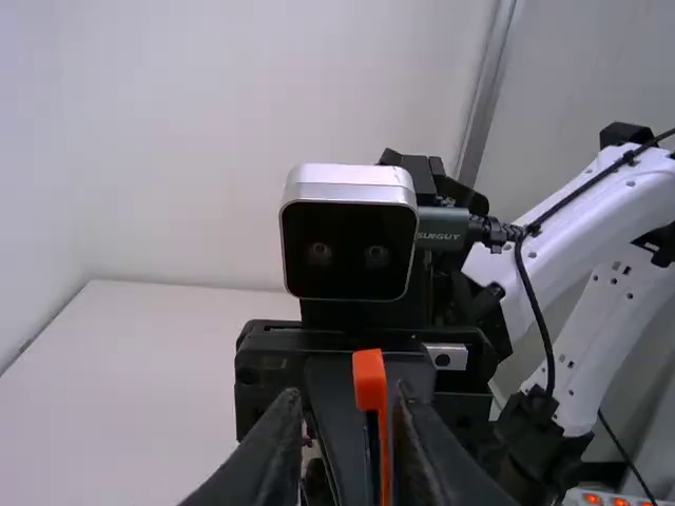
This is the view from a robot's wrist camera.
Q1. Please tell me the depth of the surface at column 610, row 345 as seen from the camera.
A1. Somewhere near 389 millimetres.

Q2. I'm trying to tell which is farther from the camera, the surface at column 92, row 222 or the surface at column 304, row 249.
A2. That's the surface at column 92, row 222.

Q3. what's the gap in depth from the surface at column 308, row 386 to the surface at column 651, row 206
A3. Depth difference is 173 millimetres.

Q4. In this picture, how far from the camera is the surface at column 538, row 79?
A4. Somewhere near 809 millimetres.

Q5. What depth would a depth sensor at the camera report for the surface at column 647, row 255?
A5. 361 millimetres from the camera.

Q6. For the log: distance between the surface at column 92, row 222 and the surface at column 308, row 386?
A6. About 909 millimetres apart.

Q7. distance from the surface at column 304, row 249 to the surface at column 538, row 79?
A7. Straight line: 856 millimetres.

